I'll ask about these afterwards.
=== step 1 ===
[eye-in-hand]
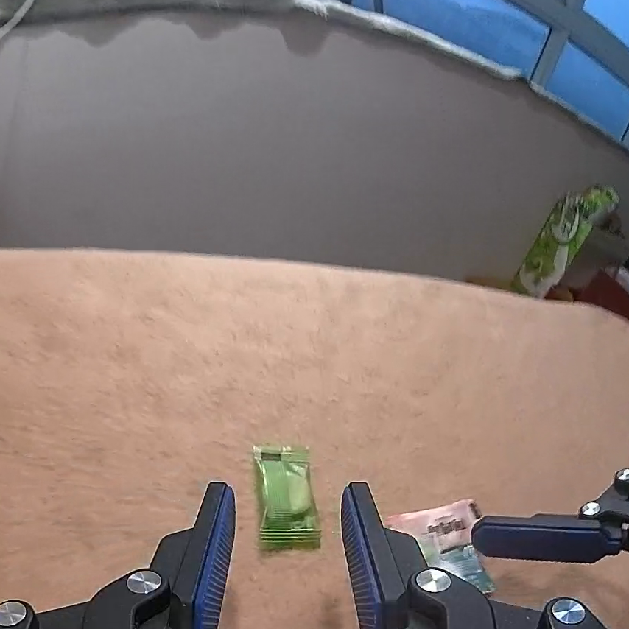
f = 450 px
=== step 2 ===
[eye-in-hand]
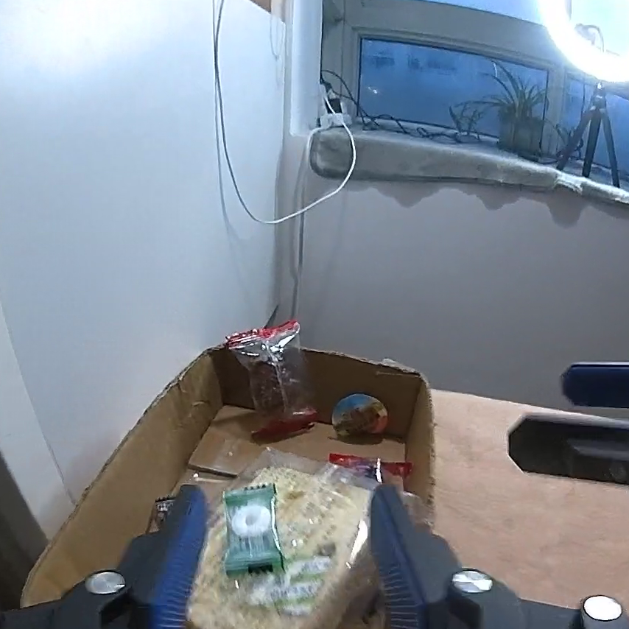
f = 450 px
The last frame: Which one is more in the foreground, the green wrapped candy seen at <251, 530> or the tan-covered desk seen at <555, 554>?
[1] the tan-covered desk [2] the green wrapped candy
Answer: [2]
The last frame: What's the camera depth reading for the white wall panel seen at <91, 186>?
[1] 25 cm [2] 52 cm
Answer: [1]
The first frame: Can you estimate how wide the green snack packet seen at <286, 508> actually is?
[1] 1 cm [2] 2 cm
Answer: [2]
